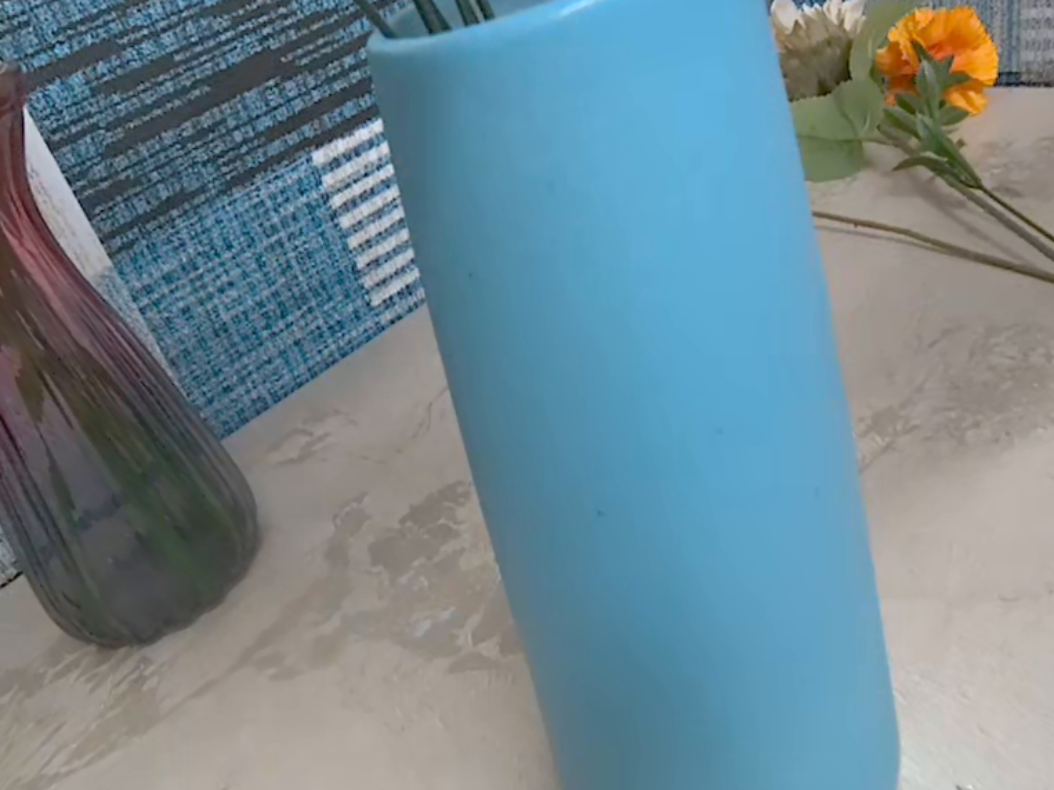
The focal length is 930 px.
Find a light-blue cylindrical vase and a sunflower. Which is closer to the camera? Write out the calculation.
Light-blue cylindrical vase: pixel (596, 160), depth ≈ 15.1 cm
Sunflower: pixel (945, 33), depth ≈ 59.8 cm
Compare the depths: 15.1 < 59.8
Answer: light-blue cylindrical vase
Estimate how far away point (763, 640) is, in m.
0.202
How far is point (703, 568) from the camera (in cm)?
18.9
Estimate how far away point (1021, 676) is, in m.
0.285
